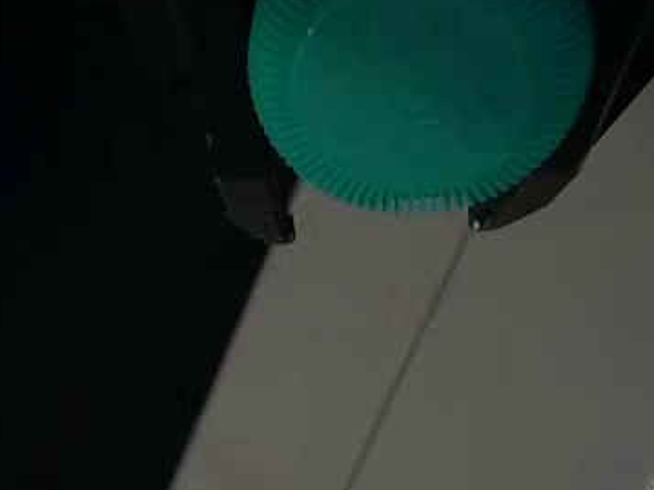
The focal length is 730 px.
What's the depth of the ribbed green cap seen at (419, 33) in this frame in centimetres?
~6.5 cm.

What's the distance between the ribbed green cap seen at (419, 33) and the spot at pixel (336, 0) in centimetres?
~0.8 cm.

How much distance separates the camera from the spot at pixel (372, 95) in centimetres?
~6.9 cm.

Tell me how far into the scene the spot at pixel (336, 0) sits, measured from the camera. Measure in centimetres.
~6.5 cm.

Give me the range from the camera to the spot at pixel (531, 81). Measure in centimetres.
~6.8 cm.

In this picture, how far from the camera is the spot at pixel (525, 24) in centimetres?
~6.5 cm.

